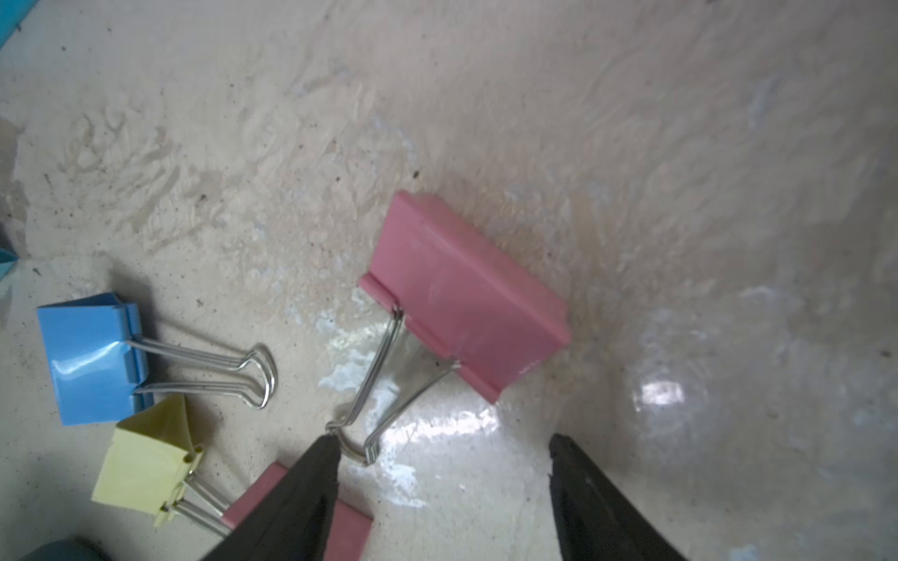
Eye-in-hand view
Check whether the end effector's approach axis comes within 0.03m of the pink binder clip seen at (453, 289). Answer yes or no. No.
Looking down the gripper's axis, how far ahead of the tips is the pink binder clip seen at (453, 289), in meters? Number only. 0.008
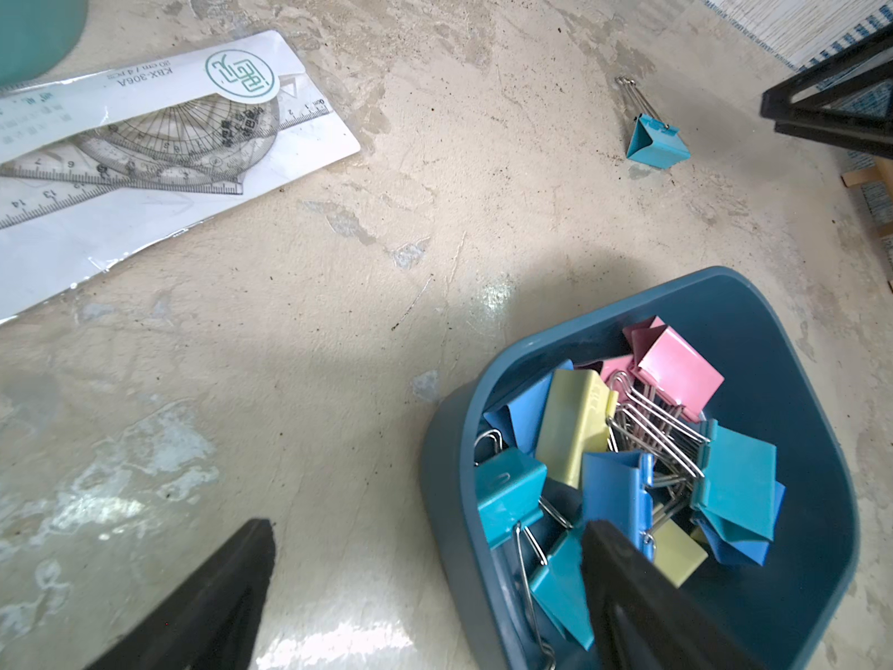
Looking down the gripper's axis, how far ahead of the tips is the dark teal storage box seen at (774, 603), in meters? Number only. 0.044
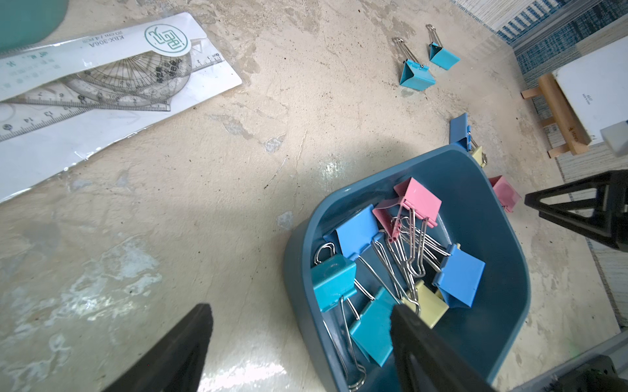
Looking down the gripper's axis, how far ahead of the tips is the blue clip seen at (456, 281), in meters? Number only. 0.090
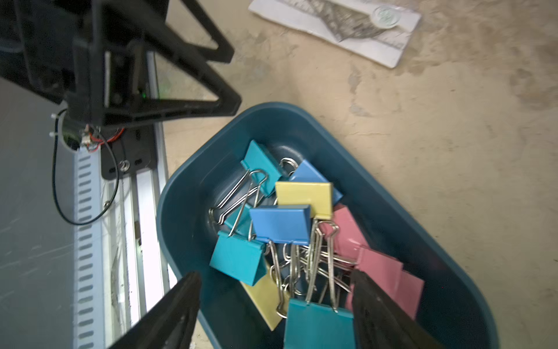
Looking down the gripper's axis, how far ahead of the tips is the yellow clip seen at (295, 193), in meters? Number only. 0.091
